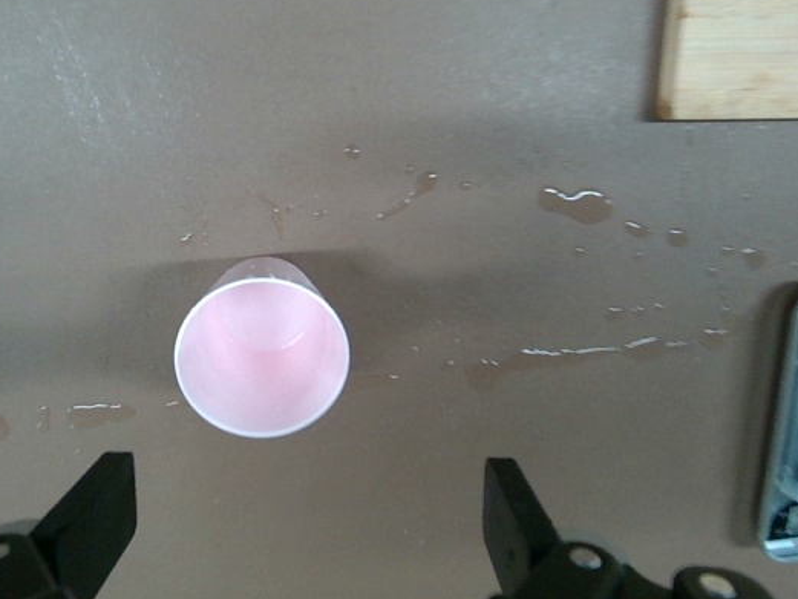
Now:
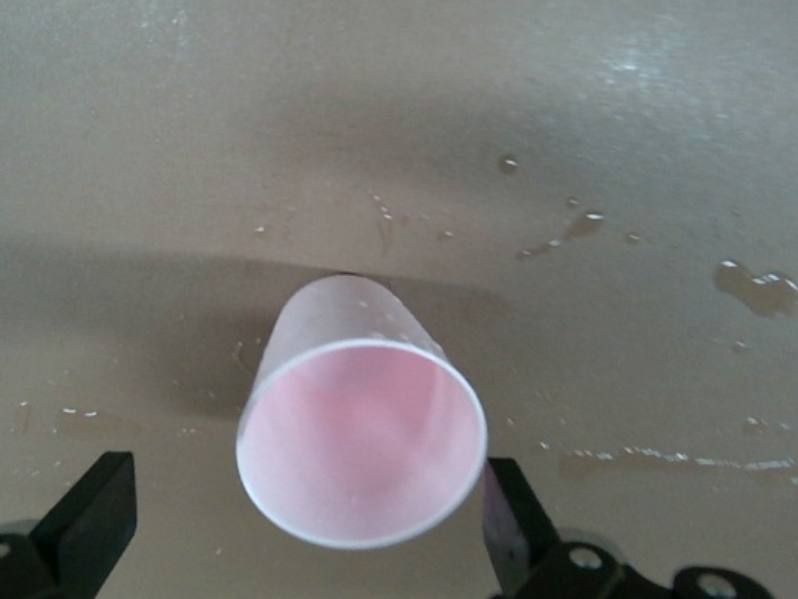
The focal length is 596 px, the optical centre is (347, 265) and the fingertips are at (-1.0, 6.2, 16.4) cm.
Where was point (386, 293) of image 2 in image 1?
[282, 262]
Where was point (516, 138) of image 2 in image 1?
[353, 132]
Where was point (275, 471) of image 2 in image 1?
[217, 396]
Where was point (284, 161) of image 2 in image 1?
[190, 185]
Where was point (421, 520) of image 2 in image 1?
[321, 406]
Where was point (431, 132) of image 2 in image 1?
[290, 142]
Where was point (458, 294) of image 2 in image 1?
[344, 255]
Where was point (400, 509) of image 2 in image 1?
[309, 404]
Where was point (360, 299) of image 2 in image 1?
[253, 265]
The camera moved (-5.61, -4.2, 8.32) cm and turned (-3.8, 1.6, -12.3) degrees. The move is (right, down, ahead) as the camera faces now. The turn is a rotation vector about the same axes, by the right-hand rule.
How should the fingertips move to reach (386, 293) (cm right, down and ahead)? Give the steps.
In image 1: (282, 262)
Lens distortion: small
Corrected for the turn = (282, 262) rotated by (3.8, -1.6, 12.3) degrees = (271, 207)
Disparity in x = 271 - 386 = -115 px
Pixels from centre = 271 - 347 = -76 px
Depth = (focal length * move right - pixels from centre * move ahead) / disparity = (596 * (-5.61) - (-76) * 8.32) / (-115) = (-3343.56 - (-632.32)) / (-115) = -2711.24 / (-115) = 23.6 cm
Right of the camera = (x - centre x) * depth / focal length = (386 - 347) * 23.6 / 596 = 1.5 cm
Down from the camera = (y - centre y) * depth / focal length = (293 - 265) * 23.6 / 596 = 1.1 cm
Offset = (right, down, depth) - fingertips = (1.5, 1.1, 23.6) - (-1.0, 6.2, 16.4) = (2.5, -5.1, 7.2) cm
Between the fingers? no
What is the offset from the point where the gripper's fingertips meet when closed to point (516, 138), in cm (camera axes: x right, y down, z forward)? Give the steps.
In image 1: (353, 132)
Lens distortion: small
Corrected for the turn = (353, 132) rotated by (3.8, -1.6, 12.3) degrees = (369, 93)
Disparity in x = 369 - 516 = -147 px
Pixels from centre = 369 - 347 = 22 px
Depth = (focal length * move right - pixels from centre * move ahead) / disparity = (596 * (-5.61) - 22 * 8.32) / (-147) = (-3343.56 - 183.04) / (-147) = -3526.6 / (-147) = 24.0 cm
Right of the camera = (x - centre x) * depth / focal length = (516 - 347) * 24.0 / 596 = 6.8 cm
Down from the camera = (y - centre y) * depth / focal length = (138 - 265) * 24.0 / 596 = -5.1 cm
Offset = (right, down, depth) - fingertips = (6.8, -5.1, 24.0) - (-1.0, 6.2, 16.4) = (7.8, -11.3, 7.6) cm
Between the fingers? no
